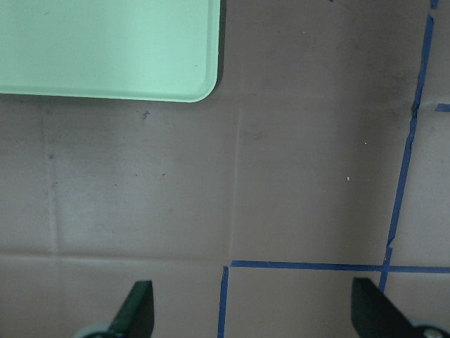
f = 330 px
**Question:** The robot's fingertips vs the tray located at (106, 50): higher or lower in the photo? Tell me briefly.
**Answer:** In the photo, the robot's fingertips appear lower than the tray located at (106, 50).

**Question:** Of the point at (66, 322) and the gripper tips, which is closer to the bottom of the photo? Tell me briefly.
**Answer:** The point at (66, 322) is nearer the bottom of the photo than the gripper tips.

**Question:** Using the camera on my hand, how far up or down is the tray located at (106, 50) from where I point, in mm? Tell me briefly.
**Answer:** 178 mm up relative to the gripper axis.

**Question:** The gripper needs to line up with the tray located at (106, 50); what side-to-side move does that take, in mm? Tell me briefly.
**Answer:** Should be 161 mm to the left.

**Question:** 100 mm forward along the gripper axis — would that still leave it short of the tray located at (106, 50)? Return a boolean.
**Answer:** True

